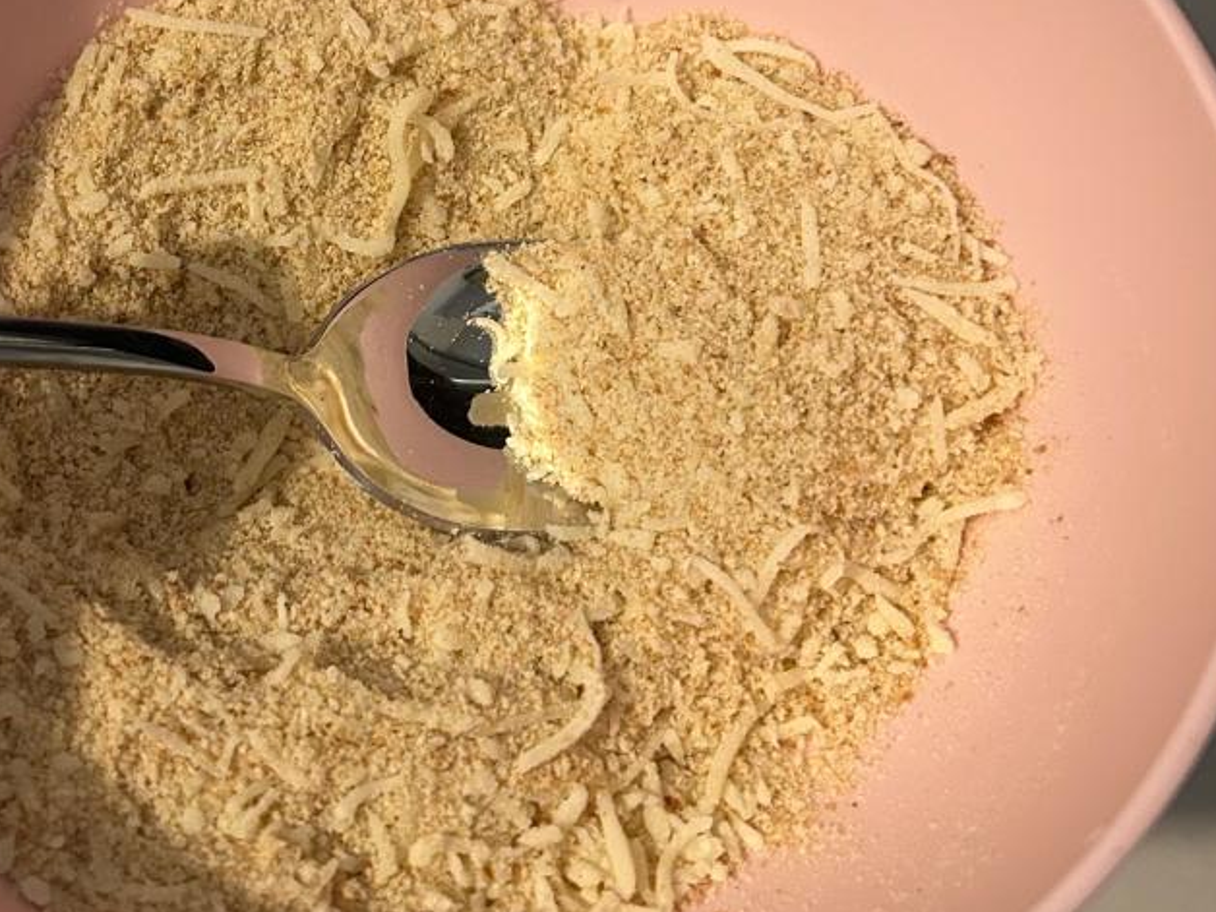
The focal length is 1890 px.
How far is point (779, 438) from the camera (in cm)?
20.4
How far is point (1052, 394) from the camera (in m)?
0.208
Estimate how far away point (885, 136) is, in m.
0.221
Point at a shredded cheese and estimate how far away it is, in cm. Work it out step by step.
Position in the image: (767, 86)
Edge pixels: (703, 51), (847, 122)
Size in the image = √((847 − 703)² + (122 − 51)²) = 161 px
Real size ≈ 1.9 cm
Depth = focal length × real size ÷ size in the image = 1890 × 1.9 ÷ 161 = 22.3 cm
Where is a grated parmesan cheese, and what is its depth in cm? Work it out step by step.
Position in the image: (192, 24)
Edge pixels: (124, 14), (268, 33)
Size in the image = √((268 − 124)² + (33 − 14)²) = 145 px
Real size ≈ 1.7 cm
Depth = focal length × real size ÷ size in the image = 1890 × 1.7 ÷ 145 = 22.2 cm
